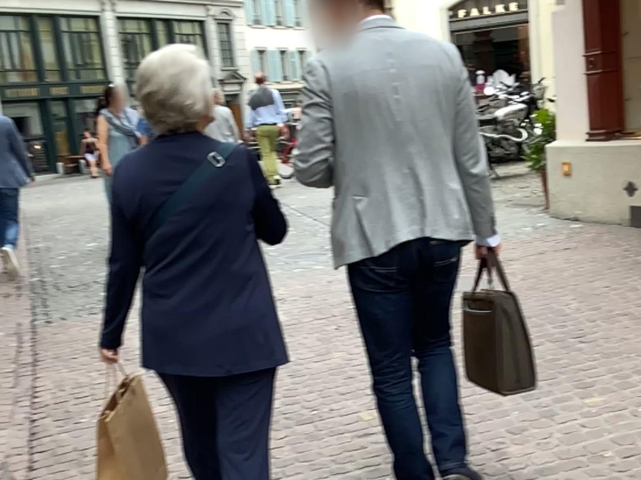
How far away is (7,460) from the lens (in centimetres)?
434

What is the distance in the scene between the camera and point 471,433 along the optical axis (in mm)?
3835

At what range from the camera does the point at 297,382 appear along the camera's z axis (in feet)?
15.9

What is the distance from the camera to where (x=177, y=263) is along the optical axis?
2695 millimetres

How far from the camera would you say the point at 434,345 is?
315 centimetres

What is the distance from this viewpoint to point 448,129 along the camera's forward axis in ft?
9.81

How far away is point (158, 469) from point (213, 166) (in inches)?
41.0

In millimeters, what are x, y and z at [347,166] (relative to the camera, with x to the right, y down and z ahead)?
(81, -217, 2929)

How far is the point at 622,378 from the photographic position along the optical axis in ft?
13.7

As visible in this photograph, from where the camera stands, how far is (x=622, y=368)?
169 inches

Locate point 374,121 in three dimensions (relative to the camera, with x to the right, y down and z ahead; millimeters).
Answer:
(160, -347, 2885)

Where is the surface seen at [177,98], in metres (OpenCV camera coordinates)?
(-0.38, -0.37, 2.65)

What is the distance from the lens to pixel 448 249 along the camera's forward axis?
9.96 feet
